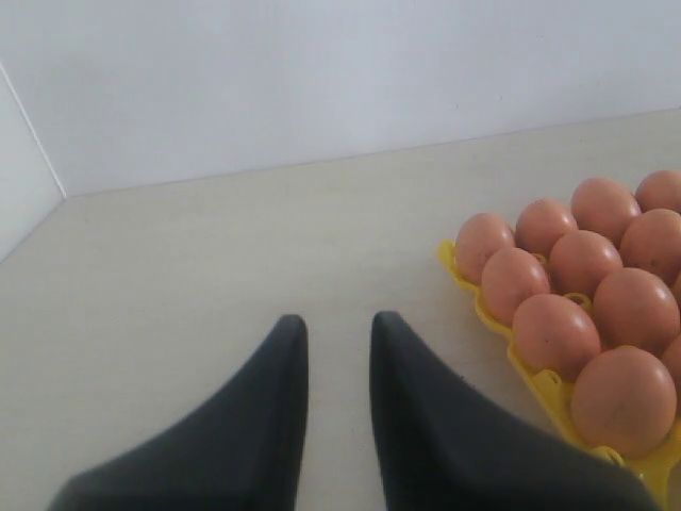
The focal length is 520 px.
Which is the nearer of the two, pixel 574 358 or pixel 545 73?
pixel 574 358

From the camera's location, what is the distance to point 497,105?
2.143ft

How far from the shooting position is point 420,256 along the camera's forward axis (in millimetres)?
464

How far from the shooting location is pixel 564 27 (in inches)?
23.68

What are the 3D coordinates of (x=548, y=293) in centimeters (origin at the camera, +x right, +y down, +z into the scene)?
(12.2, 3.6, 30.7)

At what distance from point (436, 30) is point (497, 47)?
0.247ft

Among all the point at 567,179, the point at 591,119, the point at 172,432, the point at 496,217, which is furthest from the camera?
the point at 591,119

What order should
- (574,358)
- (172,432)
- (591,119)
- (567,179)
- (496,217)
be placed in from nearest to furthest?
(172,432)
(574,358)
(496,217)
(567,179)
(591,119)

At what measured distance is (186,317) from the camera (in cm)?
44.4

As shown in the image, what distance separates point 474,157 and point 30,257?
0.522 meters

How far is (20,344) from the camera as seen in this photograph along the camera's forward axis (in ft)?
1.476

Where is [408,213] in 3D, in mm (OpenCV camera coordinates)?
(71, -19, 536)

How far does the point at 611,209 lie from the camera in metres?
0.355

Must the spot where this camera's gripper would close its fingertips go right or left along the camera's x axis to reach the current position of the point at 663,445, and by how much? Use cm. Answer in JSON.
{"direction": "right", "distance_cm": 13.7}

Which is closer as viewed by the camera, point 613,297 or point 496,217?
point 613,297

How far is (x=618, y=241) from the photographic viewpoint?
1.126 feet

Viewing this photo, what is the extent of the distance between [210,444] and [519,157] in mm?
598

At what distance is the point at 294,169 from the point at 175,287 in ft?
0.847

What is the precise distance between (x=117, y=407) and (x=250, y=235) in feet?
0.738

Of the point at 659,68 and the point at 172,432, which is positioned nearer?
the point at 172,432

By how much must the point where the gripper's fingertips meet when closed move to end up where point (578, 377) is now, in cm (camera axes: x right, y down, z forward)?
(11.3, 3.8, 13.3)

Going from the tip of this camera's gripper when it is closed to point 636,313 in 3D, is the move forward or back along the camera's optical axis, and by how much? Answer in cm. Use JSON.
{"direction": "forward", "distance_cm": 13.6}

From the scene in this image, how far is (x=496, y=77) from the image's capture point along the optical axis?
24.89 inches

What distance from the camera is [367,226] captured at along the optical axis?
0.526m

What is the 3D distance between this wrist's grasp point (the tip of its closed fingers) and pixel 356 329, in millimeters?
279

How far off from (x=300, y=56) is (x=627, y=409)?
505mm

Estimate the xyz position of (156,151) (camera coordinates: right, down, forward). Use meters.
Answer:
(-0.234, -0.103, 0.679)
